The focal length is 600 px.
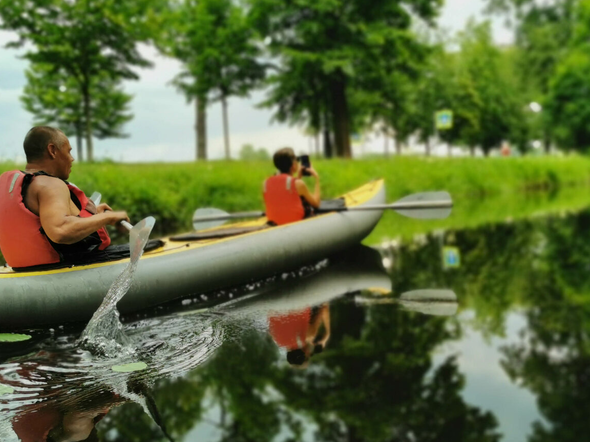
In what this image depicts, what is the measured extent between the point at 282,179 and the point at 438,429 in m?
4.24

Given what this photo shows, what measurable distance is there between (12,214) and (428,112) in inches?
1239

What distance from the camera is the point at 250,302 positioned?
5.14m

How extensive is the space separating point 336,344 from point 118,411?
4.68 feet

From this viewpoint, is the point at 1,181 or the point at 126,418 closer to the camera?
the point at 126,418

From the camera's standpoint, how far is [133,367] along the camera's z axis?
329 centimetres

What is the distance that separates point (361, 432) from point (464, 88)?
32206 mm

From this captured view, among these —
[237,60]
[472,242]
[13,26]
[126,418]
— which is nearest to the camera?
[126,418]

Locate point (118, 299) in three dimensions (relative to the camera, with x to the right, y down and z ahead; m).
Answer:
(-1.20, 0.54, 4.19)

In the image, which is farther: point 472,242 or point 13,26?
point 13,26

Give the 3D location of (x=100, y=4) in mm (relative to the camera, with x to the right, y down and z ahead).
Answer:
(-4336, -4845, 14063)

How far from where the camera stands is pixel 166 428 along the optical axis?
2590 mm

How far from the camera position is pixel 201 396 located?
2.94 m

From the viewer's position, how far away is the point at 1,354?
3799 millimetres

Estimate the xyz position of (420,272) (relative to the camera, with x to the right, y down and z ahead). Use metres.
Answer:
(1.32, 0.54, 6.21)

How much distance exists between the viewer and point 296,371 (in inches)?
127

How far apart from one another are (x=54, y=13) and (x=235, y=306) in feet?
38.7

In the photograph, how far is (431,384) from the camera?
117 inches

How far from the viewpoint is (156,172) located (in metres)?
11.2

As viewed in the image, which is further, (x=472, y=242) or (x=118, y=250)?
(x=472, y=242)

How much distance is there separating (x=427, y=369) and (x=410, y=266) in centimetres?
350

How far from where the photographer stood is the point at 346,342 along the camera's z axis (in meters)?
3.71

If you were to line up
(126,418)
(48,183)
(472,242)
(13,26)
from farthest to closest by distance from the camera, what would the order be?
1. (13,26)
2. (472,242)
3. (48,183)
4. (126,418)
